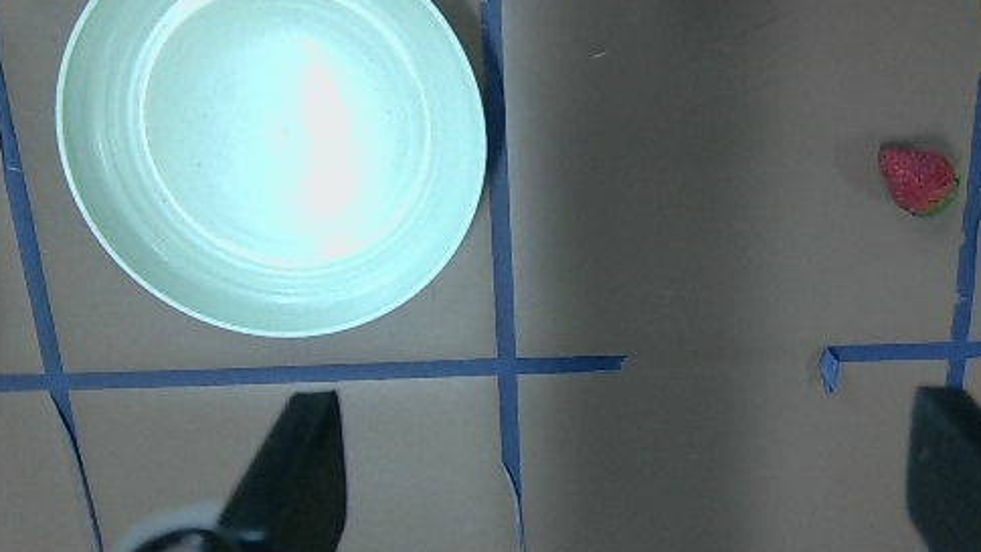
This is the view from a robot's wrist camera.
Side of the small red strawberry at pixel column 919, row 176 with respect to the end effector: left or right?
right

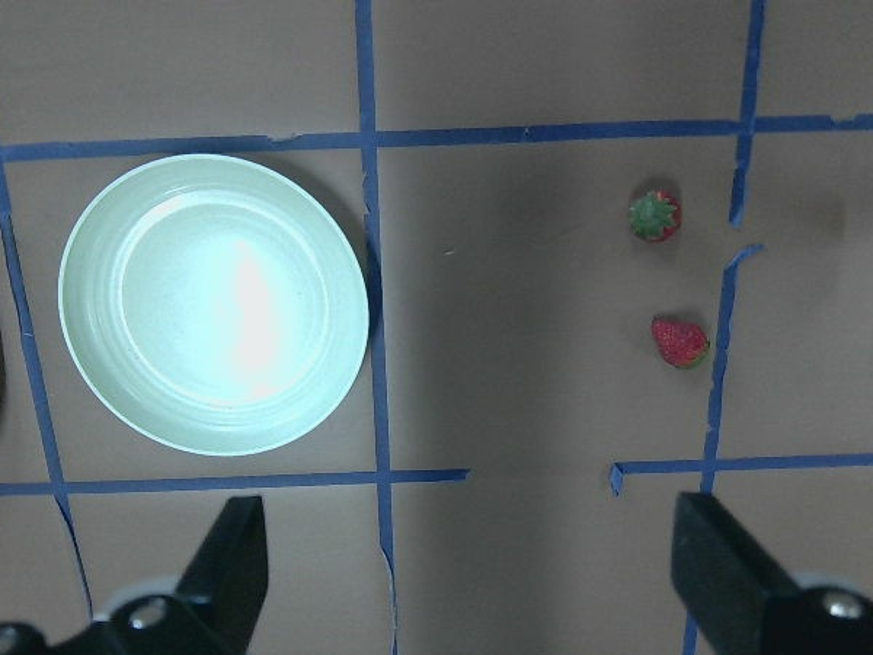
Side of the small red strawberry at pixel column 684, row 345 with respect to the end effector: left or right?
right

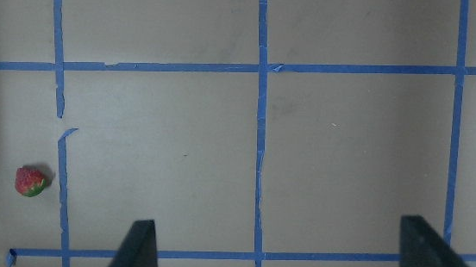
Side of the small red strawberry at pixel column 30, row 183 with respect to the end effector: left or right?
left

